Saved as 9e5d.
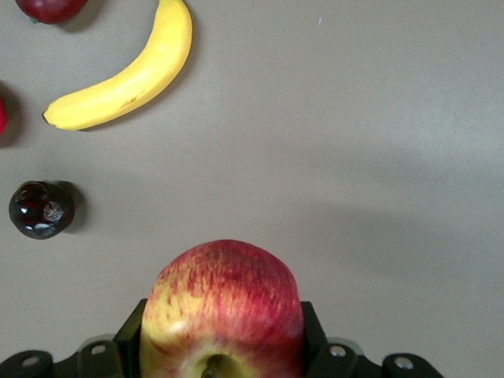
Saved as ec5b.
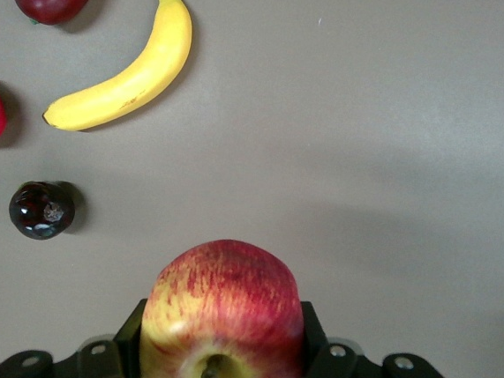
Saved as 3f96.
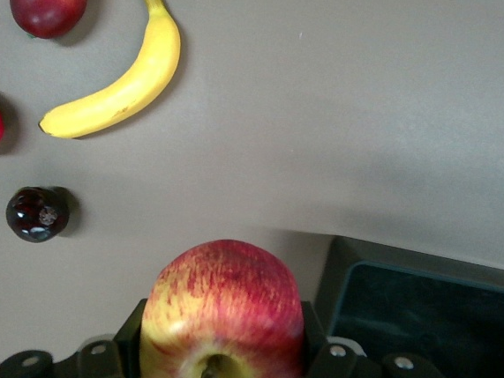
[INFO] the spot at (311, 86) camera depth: 37.8 cm
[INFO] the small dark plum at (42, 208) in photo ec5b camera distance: 34.1 cm
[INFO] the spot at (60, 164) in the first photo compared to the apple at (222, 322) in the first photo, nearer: The apple at (222, 322) in the first photo
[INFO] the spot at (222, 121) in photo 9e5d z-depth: 36.9 cm
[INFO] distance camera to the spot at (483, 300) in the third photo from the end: 39.9 cm
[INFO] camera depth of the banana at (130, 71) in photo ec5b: 32.8 cm
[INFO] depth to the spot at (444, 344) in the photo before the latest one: 41.1 cm
